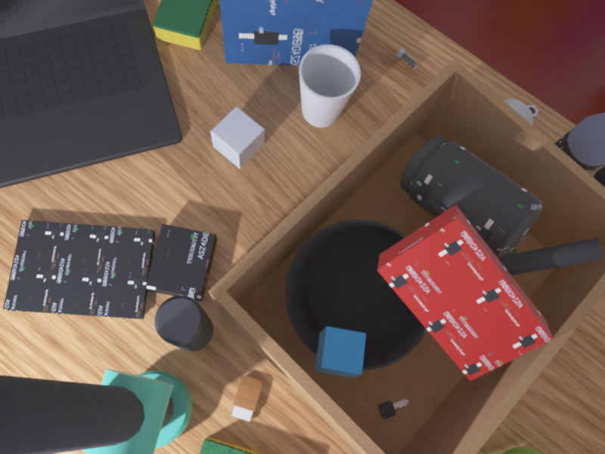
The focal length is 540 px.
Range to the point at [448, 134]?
Approximately 75 cm.
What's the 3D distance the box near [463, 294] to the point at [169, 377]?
Approximately 36 cm.
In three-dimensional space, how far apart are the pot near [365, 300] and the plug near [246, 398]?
Approximately 19 cm.
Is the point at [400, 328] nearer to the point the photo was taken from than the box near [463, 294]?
No.
